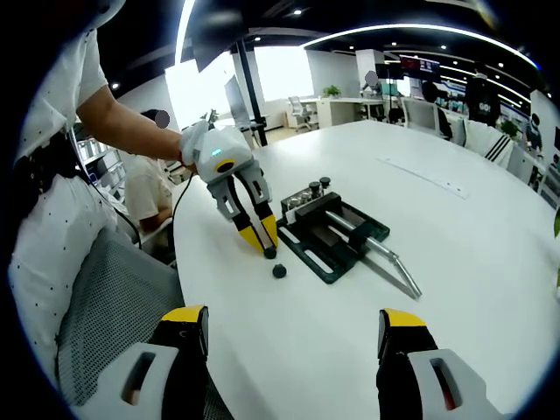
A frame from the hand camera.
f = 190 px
The vise near (328, 231) nearer to the lens than the point at (367, 284)?
[A] No
[B] Yes
Answer: A
which is deeper the point at (360, 284) or the point at (322, 371)
[A] the point at (322, 371)
[B] the point at (360, 284)
Answer: B
Check whether the point at (174, 256) lies at a greater depth than the point at (256, 303).
[A] Yes
[B] No
Answer: A
How far back from the lens is the point at (304, 251)?
[A] 12.5 centimeters
[B] 27.4 centimeters
Answer: B
Tell me if the point at (342, 222) is nearer to the camera than 42 centimeters.
[A] No
[B] Yes
Answer: B
What is the true 3D distance from the point at (304, 251) to the vise near (328, 231)?
[A] 9.8 centimeters
[B] 4.7 centimeters
Answer: B
If you measured straight from the point at (342, 222) to the point at (367, 284) with a ruler, what would you get?
[A] 4.4 centimeters
[B] 9.3 centimeters
Answer: B
